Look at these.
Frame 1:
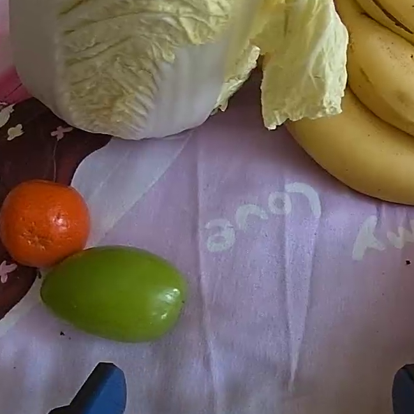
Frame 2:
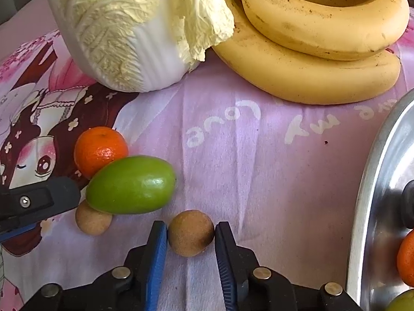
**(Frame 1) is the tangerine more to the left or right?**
left

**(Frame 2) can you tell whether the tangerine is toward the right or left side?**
left

